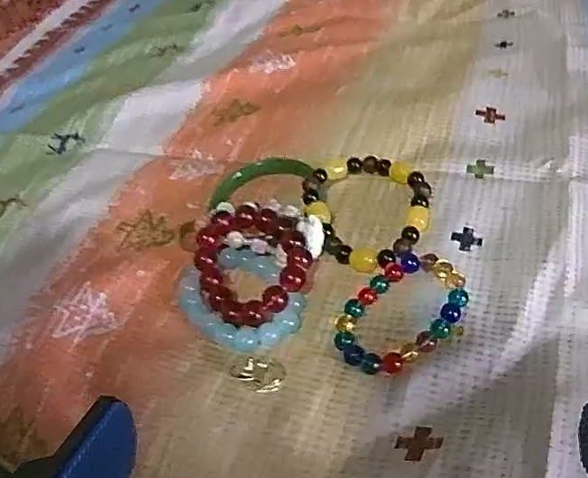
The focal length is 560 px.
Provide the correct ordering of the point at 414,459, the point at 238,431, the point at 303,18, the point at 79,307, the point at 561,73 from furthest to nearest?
the point at 303,18 > the point at 561,73 > the point at 79,307 > the point at 238,431 > the point at 414,459

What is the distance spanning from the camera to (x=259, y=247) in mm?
307

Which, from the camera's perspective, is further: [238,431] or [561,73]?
[561,73]

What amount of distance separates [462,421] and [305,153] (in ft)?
0.69

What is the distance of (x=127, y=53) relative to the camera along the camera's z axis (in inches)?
21.94

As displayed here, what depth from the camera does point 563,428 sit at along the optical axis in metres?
0.20

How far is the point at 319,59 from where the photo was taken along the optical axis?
45.6cm

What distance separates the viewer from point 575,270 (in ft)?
0.83

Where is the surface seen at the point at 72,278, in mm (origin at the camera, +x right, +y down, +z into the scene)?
(-136, 23, 321)

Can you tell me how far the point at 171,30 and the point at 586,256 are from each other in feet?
1.59

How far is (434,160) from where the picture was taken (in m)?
0.33

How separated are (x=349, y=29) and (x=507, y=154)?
0.23m

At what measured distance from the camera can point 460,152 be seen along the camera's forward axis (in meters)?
0.33

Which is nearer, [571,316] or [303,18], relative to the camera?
[571,316]

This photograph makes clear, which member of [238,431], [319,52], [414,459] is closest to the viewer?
[414,459]

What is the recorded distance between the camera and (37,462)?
0.09 metres

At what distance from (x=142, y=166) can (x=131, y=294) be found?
0.12 metres

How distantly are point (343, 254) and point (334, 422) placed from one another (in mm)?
95

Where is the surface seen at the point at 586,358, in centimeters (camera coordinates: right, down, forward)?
(12.8, 5.3, 21.8)

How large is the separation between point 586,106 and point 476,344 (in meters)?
0.21

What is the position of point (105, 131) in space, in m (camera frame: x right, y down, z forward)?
(-0.159, -0.090, 0.443)

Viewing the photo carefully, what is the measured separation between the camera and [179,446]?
231 mm

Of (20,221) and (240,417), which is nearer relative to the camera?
(240,417)
